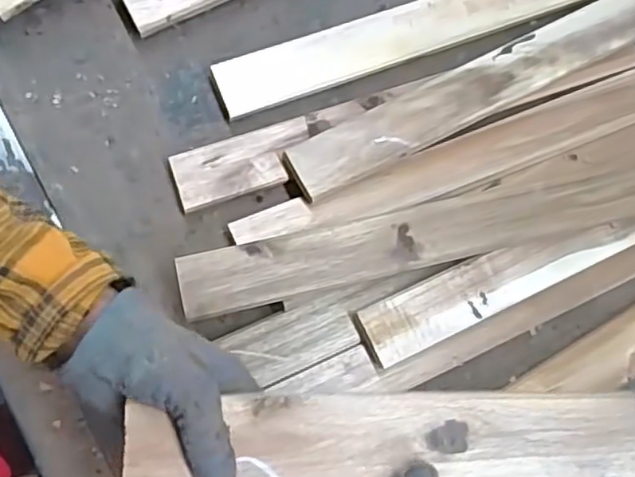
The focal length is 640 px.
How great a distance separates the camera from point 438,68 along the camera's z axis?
0.606 m

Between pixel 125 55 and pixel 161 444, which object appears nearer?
pixel 161 444

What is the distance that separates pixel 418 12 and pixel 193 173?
26.3 cm

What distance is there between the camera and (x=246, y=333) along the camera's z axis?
20.44 inches

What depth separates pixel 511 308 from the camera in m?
0.556

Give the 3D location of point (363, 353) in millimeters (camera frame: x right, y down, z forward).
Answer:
(38, 95, 529)

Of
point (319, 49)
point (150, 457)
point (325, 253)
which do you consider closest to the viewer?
point (150, 457)

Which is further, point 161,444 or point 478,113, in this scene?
point 478,113

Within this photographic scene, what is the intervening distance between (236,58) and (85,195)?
0.582 ft

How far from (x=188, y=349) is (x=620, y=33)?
20.35 inches

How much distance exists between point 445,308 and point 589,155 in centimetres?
20.3

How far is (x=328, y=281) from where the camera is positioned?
19.97 inches

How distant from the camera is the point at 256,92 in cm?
56.2

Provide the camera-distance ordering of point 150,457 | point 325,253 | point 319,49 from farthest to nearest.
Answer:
point 319,49 > point 325,253 > point 150,457

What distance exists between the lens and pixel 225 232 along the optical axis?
1.787 ft

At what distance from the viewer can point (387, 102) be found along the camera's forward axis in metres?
0.563

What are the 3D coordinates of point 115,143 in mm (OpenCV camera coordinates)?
(-173, -81, 540)

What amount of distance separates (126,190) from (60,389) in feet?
0.558

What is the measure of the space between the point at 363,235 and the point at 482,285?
11.4cm

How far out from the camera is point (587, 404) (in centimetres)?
38.4

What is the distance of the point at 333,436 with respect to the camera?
354 millimetres

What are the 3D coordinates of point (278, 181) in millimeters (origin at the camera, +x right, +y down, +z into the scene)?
(-34, -49, 549)

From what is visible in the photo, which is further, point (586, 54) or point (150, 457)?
point (586, 54)
